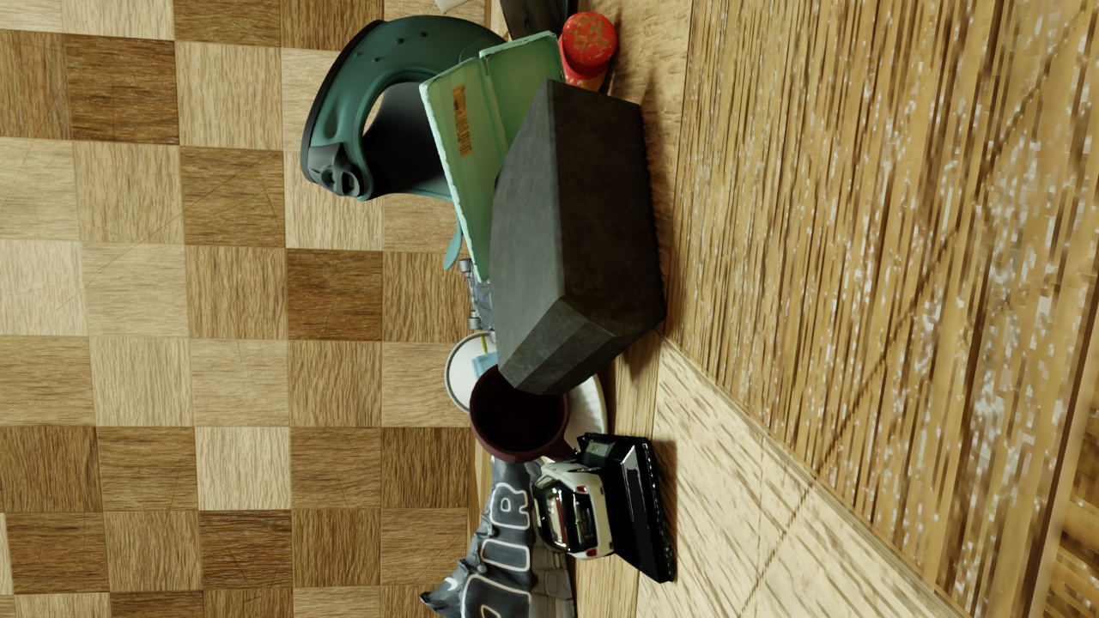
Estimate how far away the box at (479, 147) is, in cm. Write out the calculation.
Edge pixels: (538, 33), (450, 261)
Real size ≈ 21.3 cm
Size in pixels = √((538 - 450)² + (261 - 33)²) = 244 px
Focal length ≈ 790 px
Depth = focal length · real size / size in pixels = 790 · 21.3 / 244 = 69.0 cm
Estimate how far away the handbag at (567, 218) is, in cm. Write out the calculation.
Edge pixels: (547, 80), (583, 382)
Real size ≈ 23.7 cm
Size in pixels = √((583 - 547)² + (382 - 80)²) = 304 px
Depth = focal length · real size / size in pixels = 790 · 23.7 / 304 = 61.6 cm
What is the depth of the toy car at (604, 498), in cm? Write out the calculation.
Edge pixels: (646, 438), (647, 576)
Real size ≈ 10.0 cm
Size in pixels = √((647 - 646)² + (576 - 438)²) = 138 px
Depth = focal length · real size / size in pixels = 790 · 10.0 / 138 = 57.2 cm
